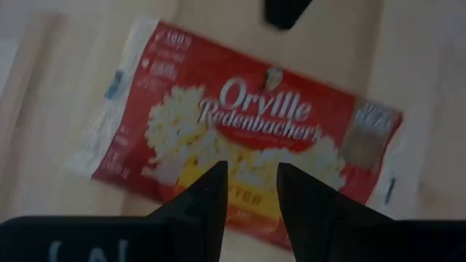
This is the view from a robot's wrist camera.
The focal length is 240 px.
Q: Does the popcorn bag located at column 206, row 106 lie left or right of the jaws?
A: left
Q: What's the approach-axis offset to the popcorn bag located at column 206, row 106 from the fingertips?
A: 0.032 meters
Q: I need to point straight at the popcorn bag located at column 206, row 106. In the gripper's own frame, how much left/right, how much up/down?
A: left: 0.026 meters / up: 0.024 meters
